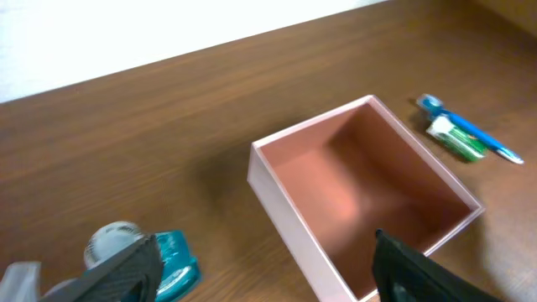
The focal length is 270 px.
[request] Say whether the container @ (347,179) is left of the gripper.
Options: Yes | No
[reply] No
[request] How much does the wrist need to advance for the fingertips to be even with the container @ (347,179)?
Options: 11.0 inches | 1.4 inches | 2.8 inches | 5.5 inches
[reply] 11.0 inches
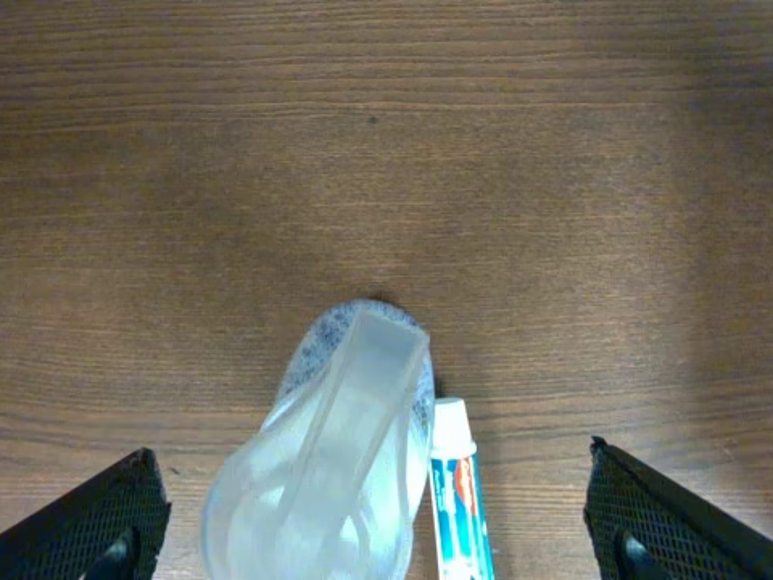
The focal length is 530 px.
[request] Say whether the toothpaste tube is left of the gripper.
Options: Yes | No
[reply] No
[request] How much does the wrist need to advance for the fingertips to be even with the round white cap?
Options: 17.4 inches | 4.1 inches | 2.0 inches | 8.4 inches
[reply] 4.1 inches
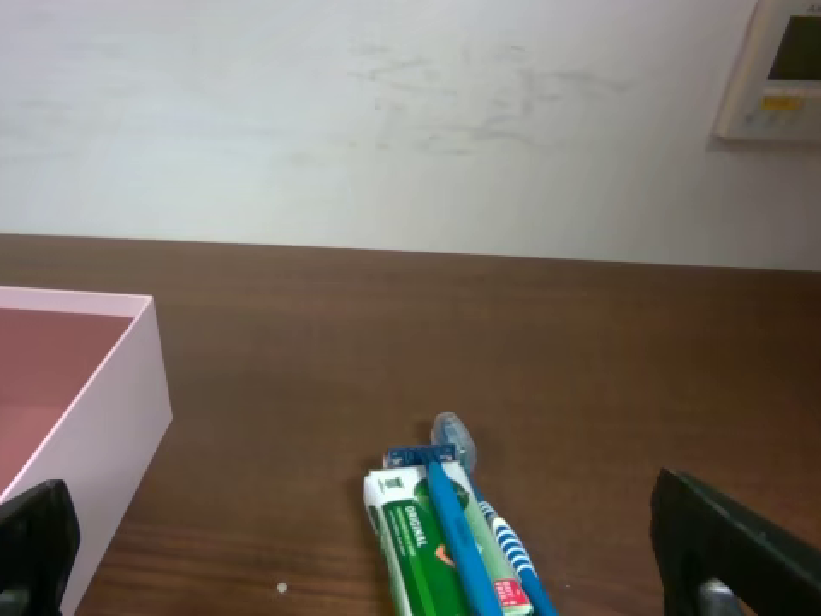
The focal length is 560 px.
[request] Say whether the blue toothbrush @ (428,456) is left of the gripper.
Options: No | Yes
[reply] No
[request] How much does the wrist need to advance for the fingertips to be even with the blue toothbrush @ (428,456)?
Options: 11.0 inches | 6.8 inches
[reply] 6.8 inches
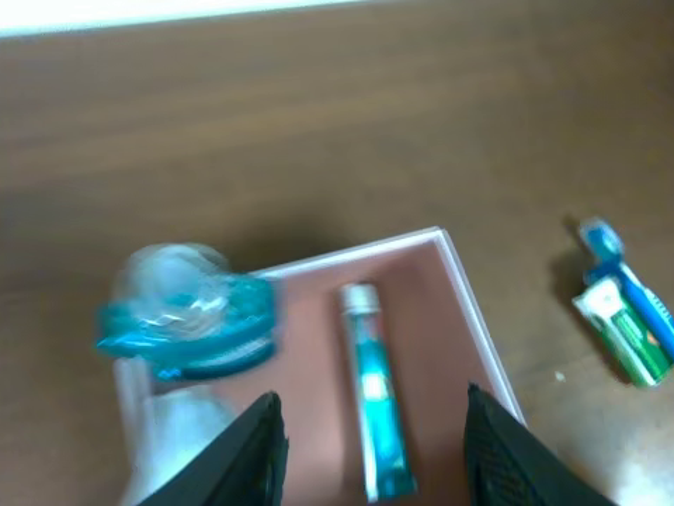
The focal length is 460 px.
[request] Say whether the round white cap is left of the gripper.
Options: Yes | No
[reply] Yes
[request] How much does the wrist need to advance for the fingertips to be even with the round white cap?
Options: 14.0 inches | 8.6 inches
[reply] 8.6 inches
